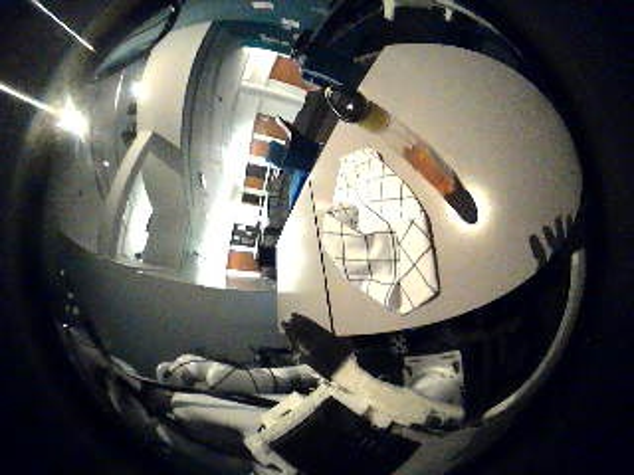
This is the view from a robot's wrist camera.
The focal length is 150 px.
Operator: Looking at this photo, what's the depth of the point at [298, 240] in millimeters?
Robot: around 885 millimeters
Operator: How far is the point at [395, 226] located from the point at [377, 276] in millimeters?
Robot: around 111 millimeters
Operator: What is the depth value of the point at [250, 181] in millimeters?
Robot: around 5256 millimeters
